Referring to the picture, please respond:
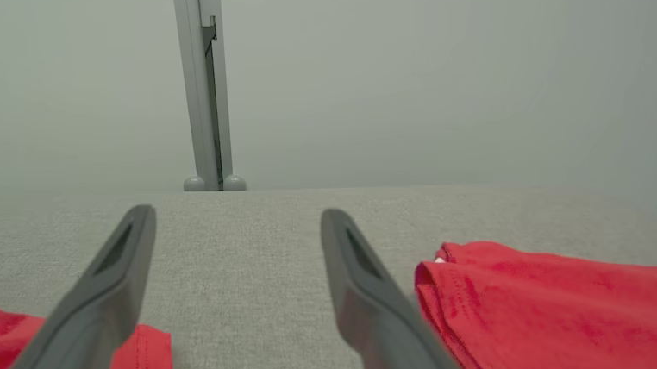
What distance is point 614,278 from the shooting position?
0.268 meters

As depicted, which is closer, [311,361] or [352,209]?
[311,361]

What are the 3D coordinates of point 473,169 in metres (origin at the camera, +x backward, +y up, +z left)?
(-0.735, 0.025, -0.228)

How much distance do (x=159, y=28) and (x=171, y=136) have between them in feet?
0.552

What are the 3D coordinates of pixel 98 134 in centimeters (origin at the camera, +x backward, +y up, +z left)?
(-64.3, 8.5, 38.0)

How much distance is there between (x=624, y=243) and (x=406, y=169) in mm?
386

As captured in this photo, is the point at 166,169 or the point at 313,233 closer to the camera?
the point at 313,233

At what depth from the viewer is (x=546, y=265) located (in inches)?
10.73

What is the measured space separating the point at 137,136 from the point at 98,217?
1.114 feet

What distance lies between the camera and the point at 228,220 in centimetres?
35.6

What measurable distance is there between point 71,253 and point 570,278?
33.4 cm

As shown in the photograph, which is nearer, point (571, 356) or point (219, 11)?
point (571, 356)

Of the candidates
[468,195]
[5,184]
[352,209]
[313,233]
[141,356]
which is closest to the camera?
[141,356]

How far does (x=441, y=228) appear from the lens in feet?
1.182

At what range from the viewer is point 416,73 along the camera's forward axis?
2.159 ft

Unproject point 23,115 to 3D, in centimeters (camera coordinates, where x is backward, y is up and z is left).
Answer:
(-61.1, 11.8, 50.0)

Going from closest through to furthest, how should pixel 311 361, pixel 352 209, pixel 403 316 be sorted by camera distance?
1. pixel 403 316
2. pixel 311 361
3. pixel 352 209

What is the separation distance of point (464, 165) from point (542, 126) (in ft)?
0.401

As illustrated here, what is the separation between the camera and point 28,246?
300 millimetres

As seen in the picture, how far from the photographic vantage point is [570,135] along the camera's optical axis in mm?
718

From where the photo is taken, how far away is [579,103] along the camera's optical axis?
69.5cm

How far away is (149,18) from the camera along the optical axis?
580 millimetres

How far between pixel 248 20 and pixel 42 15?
308 mm
